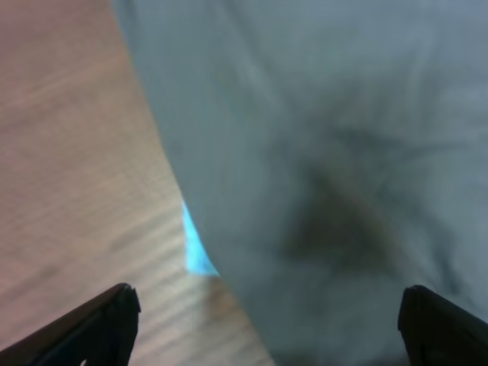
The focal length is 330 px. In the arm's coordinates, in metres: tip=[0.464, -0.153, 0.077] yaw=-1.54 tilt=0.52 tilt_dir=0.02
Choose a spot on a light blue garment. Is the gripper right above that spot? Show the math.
Light blue garment: at (197, 260)
Going straight down, the gripper lands at: (267, 261)
Offset right in the image ≈ -0.038 m
Offset up in the image ≈ 0.000 m
Image right, in the arm's axes = (cos(yaw), sin(yaw)) = (cos(-1.54), sin(-1.54)) = (0.031, -1.000)
Image up, in the arm's axes = (-sin(yaw), cos(yaw)) = (1.000, 0.031)
Move = offset right × image right + offset up × image up = -0.038 × (0.031, -1.000) + 0.000 × (1.000, 0.031) = (-0.001, 0.038) m
New position = tip + move = (0.464, -0.153) + (-0.001, 0.038) = (0.463, -0.115) m
Length of the move = √((-0.001)² + 0.038²) = 0.038 m
Lined up (within 0.02 m)? 0.038 ≥ 0.02, so no
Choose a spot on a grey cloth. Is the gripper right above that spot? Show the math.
Grey cloth: at (378, 123)
Going straight down, the gripper lands at: (267, 261)
Offset right in the image ≈ 0.059 m
Offset up in the image ≈ 0.075 m
Image right, in the arm's axes = (cos(yaw), sin(yaw)) = (cos(-1.54), sin(-1.54)) = (0.031, -1.000)
Image up, in the arm's axes = (-sin(yaw), cos(yaw)) = (1.000, 0.031)
Move = offset right × image right + offset up × image up = 0.059 × (0.031, -1.000) + 0.075 × (1.000, 0.031) = (0.077, -0.057) m
New position = tip + move = (0.464, -0.153) + (0.077, -0.057) = (0.541, -0.210) m
Length of the move = √(0.077² + (-0.057)²) = 0.096 m
Lined up (within 0.02 m)? 0.096 ≥ 0.02, so no
